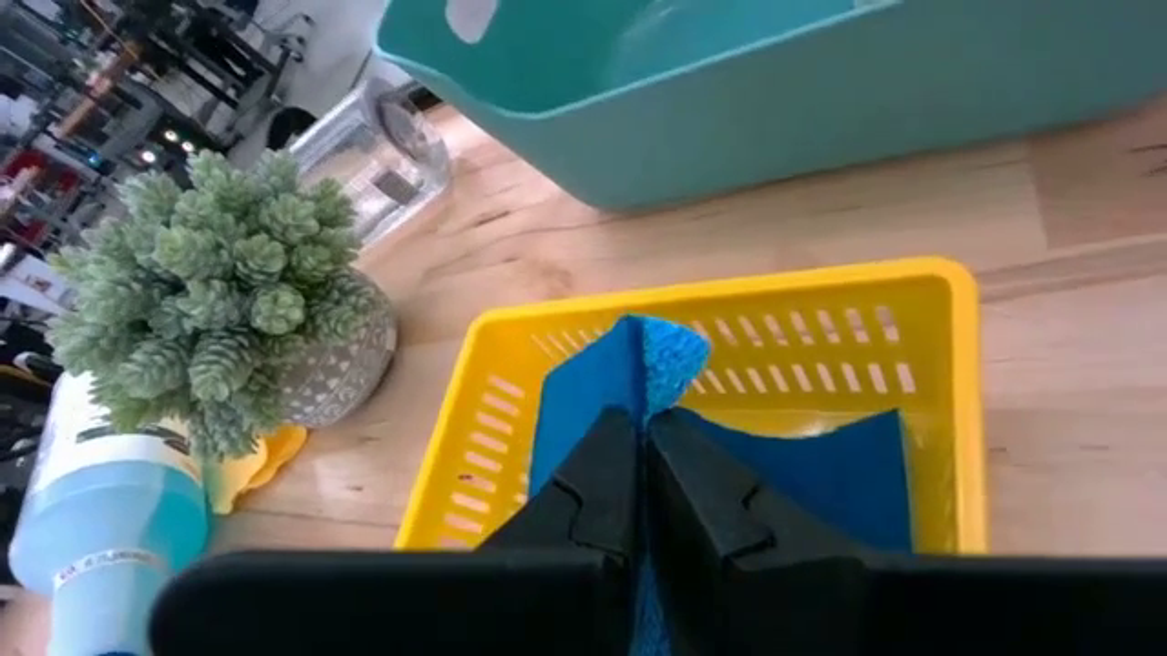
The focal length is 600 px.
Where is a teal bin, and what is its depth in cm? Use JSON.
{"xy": [670, 101], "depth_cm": 19.6}
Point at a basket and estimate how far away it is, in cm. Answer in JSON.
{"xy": [845, 339], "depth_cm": 15.2}
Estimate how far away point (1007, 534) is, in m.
0.145
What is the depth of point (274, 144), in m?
0.605
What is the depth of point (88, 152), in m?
4.706
